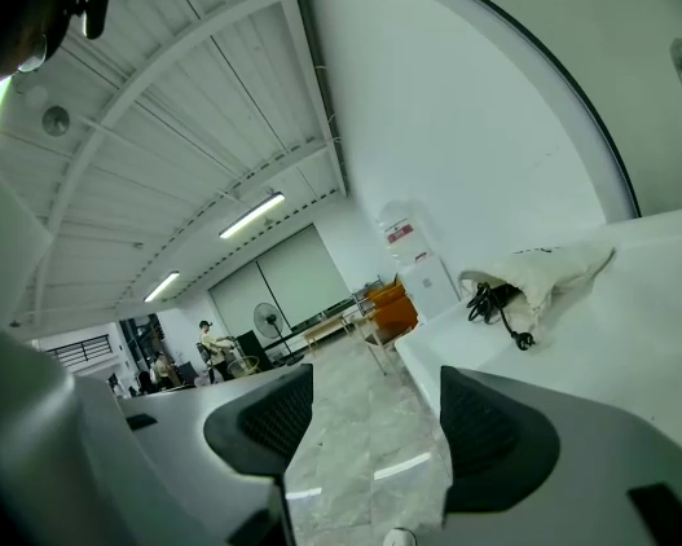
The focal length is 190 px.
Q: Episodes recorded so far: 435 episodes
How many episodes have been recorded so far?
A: So far, 435 episodes have been recorded.
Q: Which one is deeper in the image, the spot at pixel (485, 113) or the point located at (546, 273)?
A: spot at pixel (485, 113)
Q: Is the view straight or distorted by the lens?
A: The view is distorted, with the room looking tilted and curved as through a wide-angle lens.
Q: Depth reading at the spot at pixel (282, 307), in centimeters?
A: 417
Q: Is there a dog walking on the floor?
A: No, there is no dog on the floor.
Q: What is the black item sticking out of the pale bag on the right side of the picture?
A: It is a black power cord with a plug on its end.
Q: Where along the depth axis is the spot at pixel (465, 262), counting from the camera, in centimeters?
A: 93
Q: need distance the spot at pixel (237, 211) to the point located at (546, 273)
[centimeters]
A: 376
